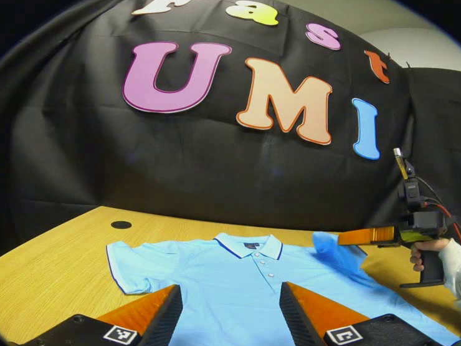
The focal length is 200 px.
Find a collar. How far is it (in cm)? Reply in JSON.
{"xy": [271, 245], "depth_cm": 44.9}
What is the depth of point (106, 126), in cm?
46.1
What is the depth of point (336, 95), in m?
0.53
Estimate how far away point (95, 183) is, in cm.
50.8
